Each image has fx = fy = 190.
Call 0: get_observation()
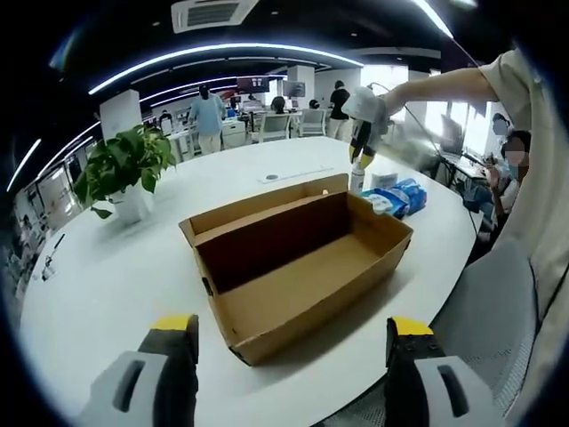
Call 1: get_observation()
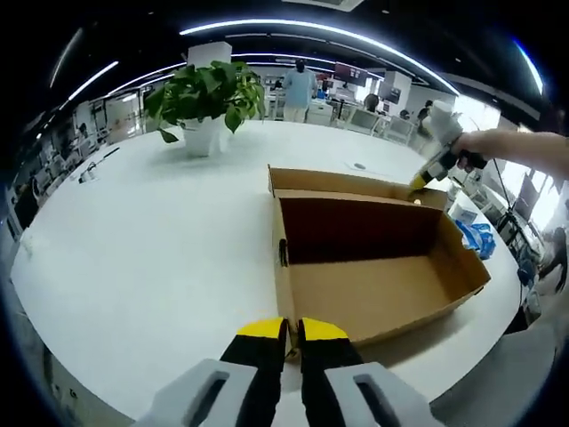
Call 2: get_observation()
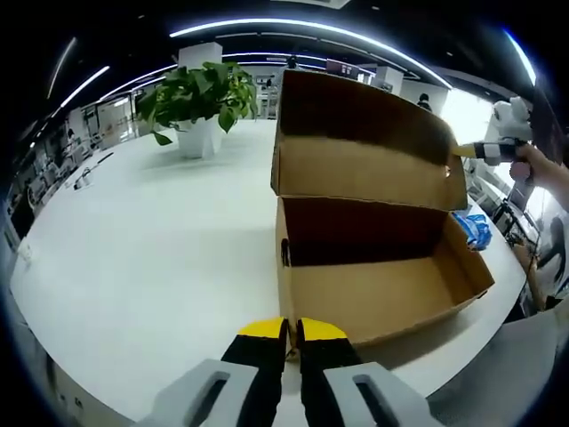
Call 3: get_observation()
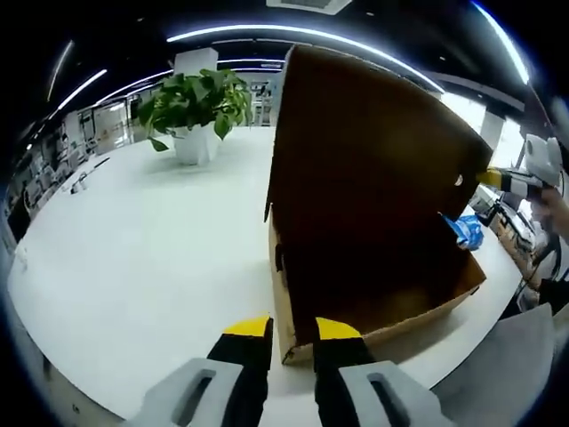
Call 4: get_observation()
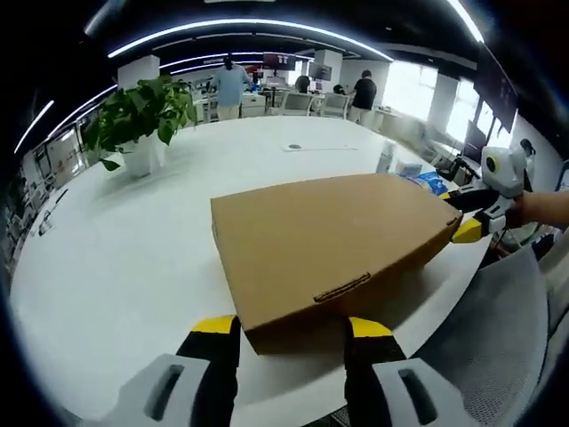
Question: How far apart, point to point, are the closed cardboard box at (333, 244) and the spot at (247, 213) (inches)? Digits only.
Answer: 3.1

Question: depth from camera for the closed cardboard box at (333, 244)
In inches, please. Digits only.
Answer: 5.0

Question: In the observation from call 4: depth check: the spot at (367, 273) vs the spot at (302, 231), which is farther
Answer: spot at (302, 231)

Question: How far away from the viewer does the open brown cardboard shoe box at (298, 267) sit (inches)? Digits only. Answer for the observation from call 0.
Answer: 12.5

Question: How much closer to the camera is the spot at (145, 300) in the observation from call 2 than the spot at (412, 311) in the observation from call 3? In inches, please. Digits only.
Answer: 1.1

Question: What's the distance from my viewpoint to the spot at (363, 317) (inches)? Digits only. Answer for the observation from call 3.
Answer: 7.7

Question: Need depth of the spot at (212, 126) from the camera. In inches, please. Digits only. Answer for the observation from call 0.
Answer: 87.0

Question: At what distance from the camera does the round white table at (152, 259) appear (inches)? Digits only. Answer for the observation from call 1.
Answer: 8.7

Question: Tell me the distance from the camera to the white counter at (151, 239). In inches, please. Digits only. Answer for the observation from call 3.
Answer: 10.2

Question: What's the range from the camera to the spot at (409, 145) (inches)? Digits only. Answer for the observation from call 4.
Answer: 146.1

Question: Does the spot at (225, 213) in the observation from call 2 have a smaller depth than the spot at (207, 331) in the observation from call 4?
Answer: no

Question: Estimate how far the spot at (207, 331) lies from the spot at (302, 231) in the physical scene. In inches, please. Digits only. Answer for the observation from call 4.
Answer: 3.7

